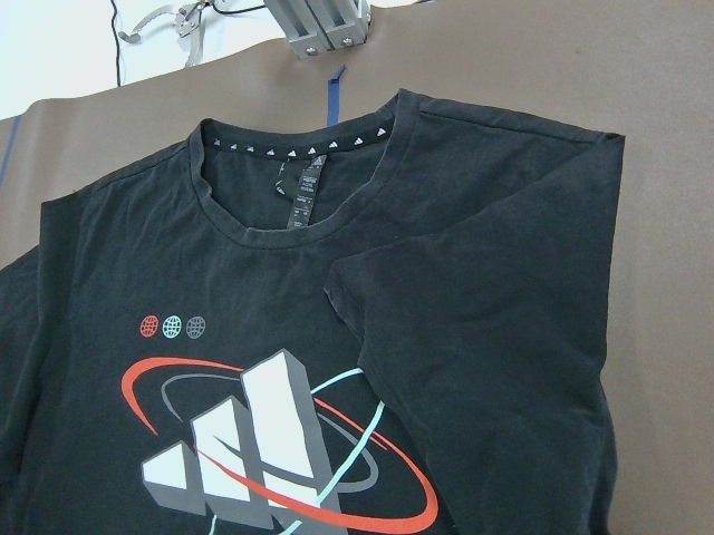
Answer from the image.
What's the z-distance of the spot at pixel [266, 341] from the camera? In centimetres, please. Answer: around 37.2 centimetres
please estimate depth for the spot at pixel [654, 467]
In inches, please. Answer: around 10.5 inches
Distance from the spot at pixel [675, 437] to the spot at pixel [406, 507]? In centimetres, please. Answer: around 15.0 centimetres
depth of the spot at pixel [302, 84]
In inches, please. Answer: around 17.3 inches
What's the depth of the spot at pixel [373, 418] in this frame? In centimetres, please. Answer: around 32.6 centimetres
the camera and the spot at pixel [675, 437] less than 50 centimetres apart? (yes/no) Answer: yes
